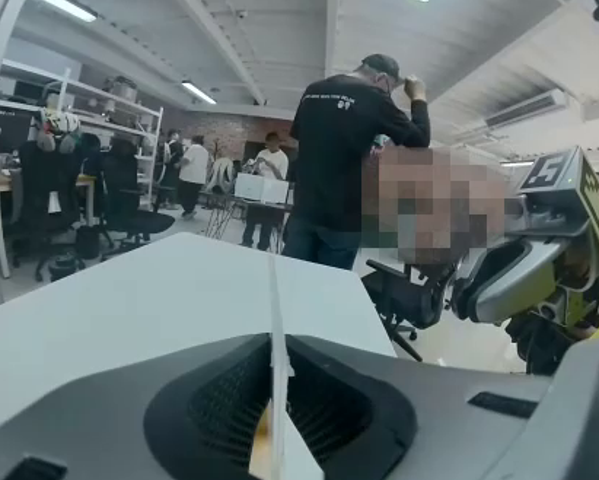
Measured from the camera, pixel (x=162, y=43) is 2355 mm away.
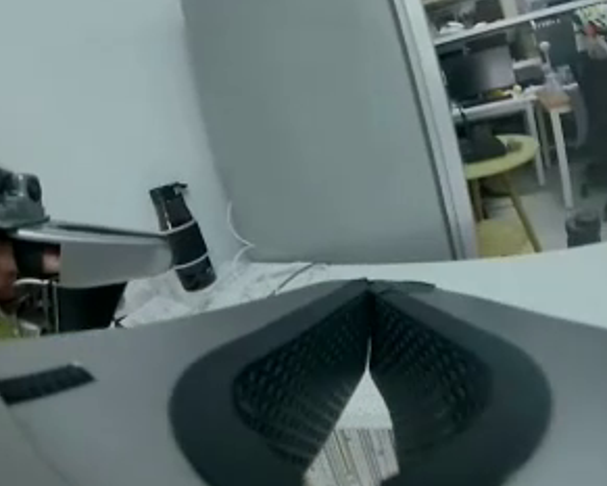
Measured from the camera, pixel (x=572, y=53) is 1173 mm away.
